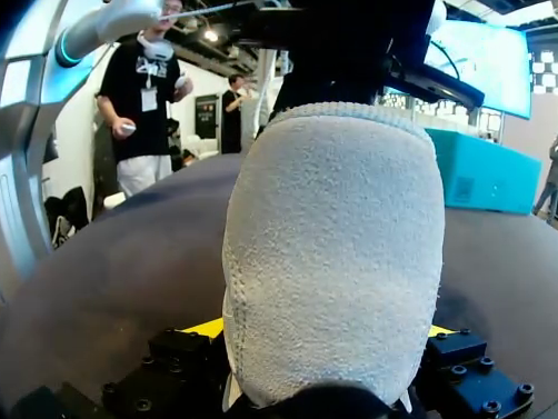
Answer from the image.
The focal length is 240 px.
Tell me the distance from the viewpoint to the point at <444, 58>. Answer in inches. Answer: 40.0 inches
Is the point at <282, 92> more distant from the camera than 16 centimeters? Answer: Nope
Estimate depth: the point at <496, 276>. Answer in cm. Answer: 15.6 centimeters
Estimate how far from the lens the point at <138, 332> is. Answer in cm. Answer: 12.9 centimeters
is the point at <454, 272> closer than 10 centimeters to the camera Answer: Nope
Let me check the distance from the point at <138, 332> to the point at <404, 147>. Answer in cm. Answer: 18.7 centimeters
